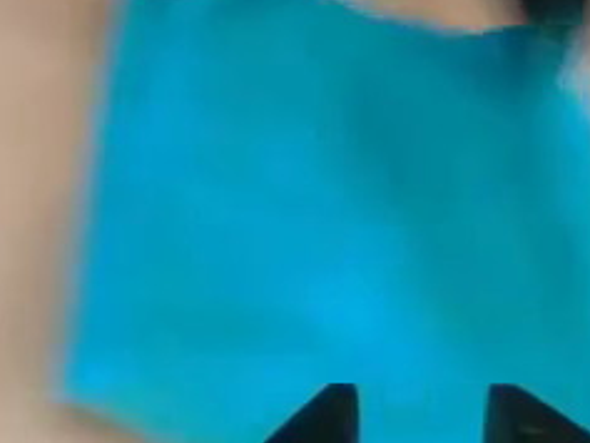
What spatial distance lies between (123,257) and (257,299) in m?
0.037

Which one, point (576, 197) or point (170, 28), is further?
point (576, 197)

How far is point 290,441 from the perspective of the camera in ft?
0.269

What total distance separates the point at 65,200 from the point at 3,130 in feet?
0.079

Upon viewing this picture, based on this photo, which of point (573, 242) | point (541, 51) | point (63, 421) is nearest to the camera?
point (63, 421)

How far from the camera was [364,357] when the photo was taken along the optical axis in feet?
0.735

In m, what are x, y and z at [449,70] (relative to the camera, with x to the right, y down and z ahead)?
(0.054, -0.052, 0.282)

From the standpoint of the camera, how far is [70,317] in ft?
0.656

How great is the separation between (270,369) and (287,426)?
127 mm

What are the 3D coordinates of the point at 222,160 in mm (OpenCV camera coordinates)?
(-20, -17, 235)

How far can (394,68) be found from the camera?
0.273 meters

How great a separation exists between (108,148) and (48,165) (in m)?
0.017

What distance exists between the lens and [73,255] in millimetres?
208

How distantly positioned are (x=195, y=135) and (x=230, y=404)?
3.08 inches

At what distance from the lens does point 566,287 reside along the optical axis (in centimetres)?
26.2

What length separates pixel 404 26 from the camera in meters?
0.283

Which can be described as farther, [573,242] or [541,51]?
[573,242]

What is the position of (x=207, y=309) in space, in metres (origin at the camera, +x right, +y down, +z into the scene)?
(-0.023, 0.024, 0.214)

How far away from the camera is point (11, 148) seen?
0.214 metres

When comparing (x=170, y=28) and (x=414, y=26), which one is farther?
(x=414, y=26)

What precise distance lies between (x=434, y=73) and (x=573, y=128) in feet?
0.196

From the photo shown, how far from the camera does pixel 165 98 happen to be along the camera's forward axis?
0.778ft

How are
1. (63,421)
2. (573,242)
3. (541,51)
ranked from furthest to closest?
(573,242), (541,51), (63,421)
